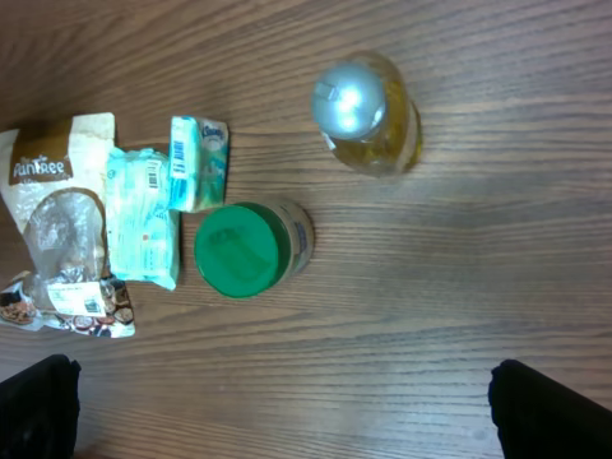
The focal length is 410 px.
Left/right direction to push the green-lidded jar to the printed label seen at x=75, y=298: left.
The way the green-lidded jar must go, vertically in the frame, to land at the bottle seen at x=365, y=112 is up.
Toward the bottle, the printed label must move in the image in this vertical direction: up.
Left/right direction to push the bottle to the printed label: left.
